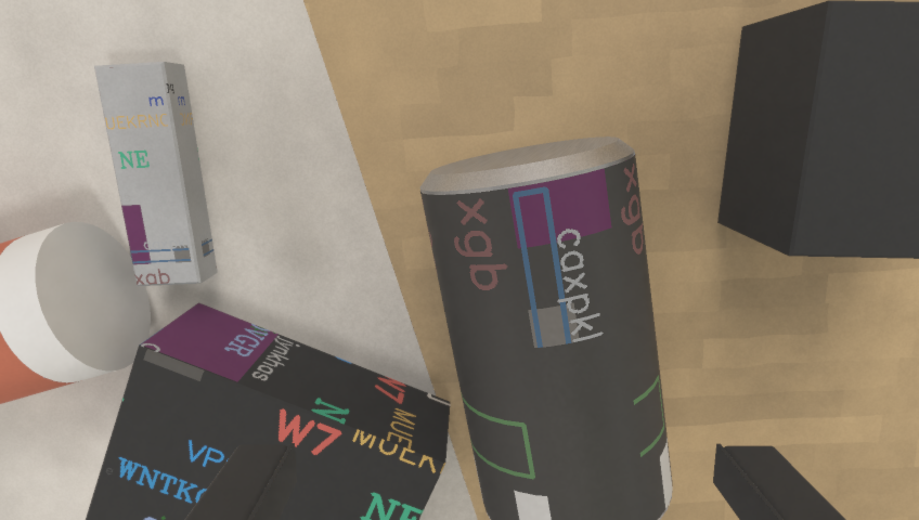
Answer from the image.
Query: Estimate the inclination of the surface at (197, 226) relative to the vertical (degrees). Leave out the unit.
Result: 0
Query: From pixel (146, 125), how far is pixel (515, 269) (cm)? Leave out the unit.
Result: 13.5
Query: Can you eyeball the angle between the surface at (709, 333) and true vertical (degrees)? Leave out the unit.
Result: 90
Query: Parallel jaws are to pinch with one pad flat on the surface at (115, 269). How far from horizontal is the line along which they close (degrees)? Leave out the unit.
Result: 0
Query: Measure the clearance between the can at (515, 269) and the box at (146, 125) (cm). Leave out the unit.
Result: 8.4
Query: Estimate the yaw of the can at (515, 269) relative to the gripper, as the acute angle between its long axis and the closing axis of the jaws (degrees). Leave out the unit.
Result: 80
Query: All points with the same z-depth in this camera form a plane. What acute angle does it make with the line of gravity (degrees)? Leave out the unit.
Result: 76
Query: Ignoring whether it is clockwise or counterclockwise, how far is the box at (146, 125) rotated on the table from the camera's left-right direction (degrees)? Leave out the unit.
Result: 87
